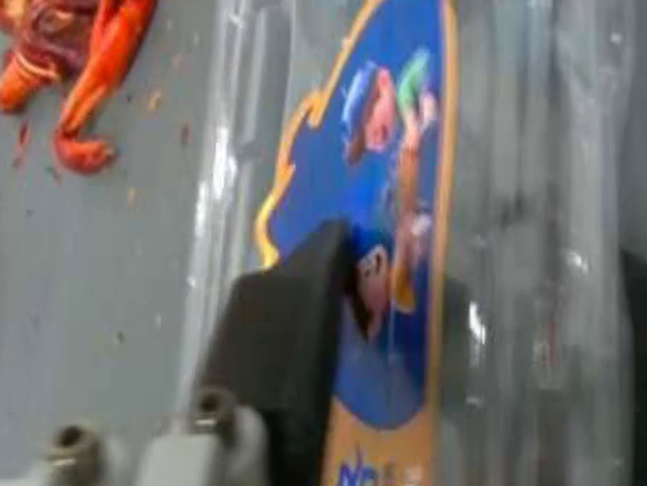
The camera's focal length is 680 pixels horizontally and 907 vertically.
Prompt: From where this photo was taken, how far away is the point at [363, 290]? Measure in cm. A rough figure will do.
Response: 13

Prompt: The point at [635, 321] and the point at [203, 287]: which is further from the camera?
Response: point at [203, 287]

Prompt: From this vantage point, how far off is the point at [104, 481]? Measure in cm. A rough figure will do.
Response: 9

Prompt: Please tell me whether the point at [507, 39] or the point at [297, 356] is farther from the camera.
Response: point at [507, 39]

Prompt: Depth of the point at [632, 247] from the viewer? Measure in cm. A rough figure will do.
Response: 13

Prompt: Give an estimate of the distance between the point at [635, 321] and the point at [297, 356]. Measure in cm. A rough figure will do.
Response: 5

